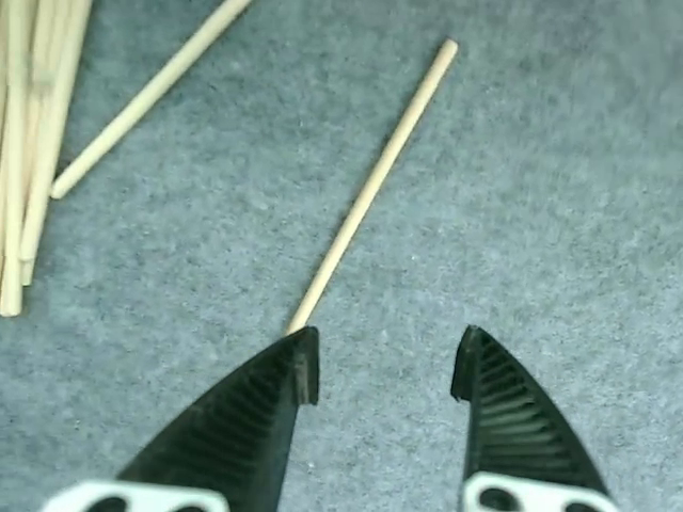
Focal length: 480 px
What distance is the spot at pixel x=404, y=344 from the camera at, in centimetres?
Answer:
approx. 21.7 centimetres
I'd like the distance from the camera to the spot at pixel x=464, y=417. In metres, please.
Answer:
approx. 0.229 metres
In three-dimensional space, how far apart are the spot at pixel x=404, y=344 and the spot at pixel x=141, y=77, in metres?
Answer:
approx. 0.153 metres
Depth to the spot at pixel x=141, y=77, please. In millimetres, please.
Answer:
approx. 182 millimetres
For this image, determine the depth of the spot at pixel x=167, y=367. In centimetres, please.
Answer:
approx. 21.1 centimetres
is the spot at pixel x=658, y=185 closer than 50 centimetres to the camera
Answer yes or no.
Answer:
yes
